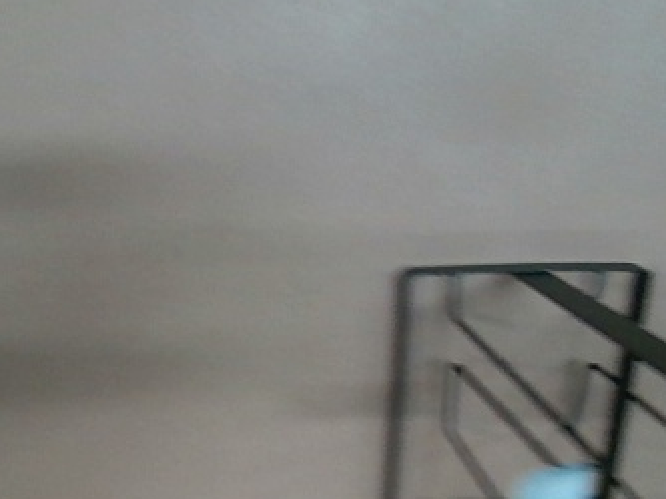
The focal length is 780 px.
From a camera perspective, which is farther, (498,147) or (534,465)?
(534,465)

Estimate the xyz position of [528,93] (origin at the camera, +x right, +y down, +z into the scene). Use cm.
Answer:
(9.3, -7.5, 39.9)

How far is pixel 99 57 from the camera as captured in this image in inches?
13.97

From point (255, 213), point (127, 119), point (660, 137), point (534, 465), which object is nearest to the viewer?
point (127, 119)

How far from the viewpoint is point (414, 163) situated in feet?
1.30

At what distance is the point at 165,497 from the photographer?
419mm

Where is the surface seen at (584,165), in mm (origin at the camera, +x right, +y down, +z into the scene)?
(125, -41, 416)

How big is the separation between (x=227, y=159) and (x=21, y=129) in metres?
0.10

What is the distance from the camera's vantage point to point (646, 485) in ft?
1.57

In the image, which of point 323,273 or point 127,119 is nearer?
point 127,119

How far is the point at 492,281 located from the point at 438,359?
0.05 meters

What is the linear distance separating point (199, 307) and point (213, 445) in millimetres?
81

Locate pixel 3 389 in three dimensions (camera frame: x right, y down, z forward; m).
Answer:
(-0.173, 0.073, 0.385)

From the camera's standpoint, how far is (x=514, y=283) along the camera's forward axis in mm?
426

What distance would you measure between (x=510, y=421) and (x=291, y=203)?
17.7 cm

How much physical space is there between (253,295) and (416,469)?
143 millimetres

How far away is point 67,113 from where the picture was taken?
1.174ft

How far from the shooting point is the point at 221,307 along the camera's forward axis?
397 millimetres

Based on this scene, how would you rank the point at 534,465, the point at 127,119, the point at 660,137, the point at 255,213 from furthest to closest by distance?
the point at 534,465
the point at 660,137
the point at 255,213
the point at 127,119

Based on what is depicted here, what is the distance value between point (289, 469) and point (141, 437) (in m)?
0.09

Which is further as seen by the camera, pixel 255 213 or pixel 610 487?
pixel 610 487

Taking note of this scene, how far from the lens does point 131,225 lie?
377 mm

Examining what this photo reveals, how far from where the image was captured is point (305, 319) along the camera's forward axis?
40.7 cm
